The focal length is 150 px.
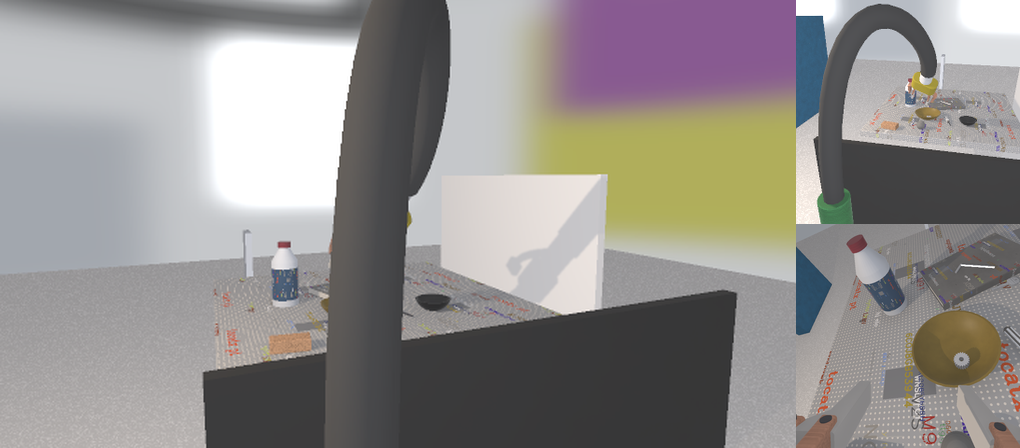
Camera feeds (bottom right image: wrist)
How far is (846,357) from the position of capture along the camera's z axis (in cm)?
32.8

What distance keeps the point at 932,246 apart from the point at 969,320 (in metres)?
0.33

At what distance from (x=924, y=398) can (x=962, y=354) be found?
3.41 inches

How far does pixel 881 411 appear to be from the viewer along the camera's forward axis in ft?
0.78

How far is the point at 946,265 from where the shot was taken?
1.139 ft

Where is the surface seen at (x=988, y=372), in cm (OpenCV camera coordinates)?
(10.0, 4.5, 18.1)

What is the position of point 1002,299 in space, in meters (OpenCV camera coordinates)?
(0.173, -0.066, 0.263)

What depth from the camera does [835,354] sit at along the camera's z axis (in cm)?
34.8

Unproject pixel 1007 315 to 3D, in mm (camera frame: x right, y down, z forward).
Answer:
(169, -34, 243)

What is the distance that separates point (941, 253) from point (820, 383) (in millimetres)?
439

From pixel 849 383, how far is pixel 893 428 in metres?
0.12

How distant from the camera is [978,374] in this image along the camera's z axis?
193 mm

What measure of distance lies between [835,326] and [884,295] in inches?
54.57

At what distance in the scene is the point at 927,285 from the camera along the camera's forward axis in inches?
14.13

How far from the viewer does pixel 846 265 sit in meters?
2.26

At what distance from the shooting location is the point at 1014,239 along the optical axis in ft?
1.10

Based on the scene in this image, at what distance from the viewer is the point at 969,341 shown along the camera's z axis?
0.785 feet

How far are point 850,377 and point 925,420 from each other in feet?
0.54
